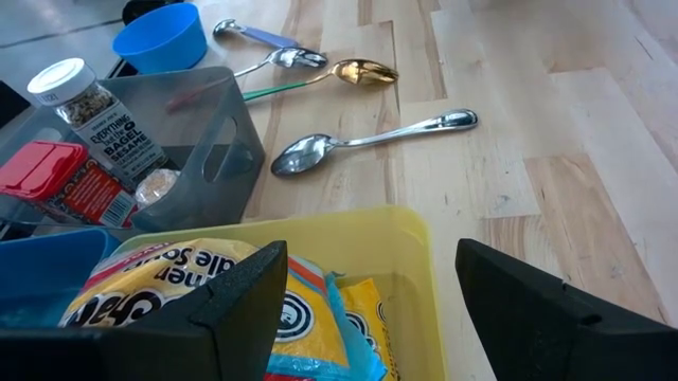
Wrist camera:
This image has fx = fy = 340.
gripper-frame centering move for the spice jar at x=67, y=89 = 20.4 cm left / 4.3 cm up.
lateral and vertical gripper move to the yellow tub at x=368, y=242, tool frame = 0.5 cm right / 4.0 cm down.
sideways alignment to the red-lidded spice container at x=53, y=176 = 20.6 cm left.
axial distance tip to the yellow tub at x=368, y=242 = 8.2 cm.
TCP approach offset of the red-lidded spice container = 12.2 cm.
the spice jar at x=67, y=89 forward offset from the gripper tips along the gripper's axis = 15.2 cm.
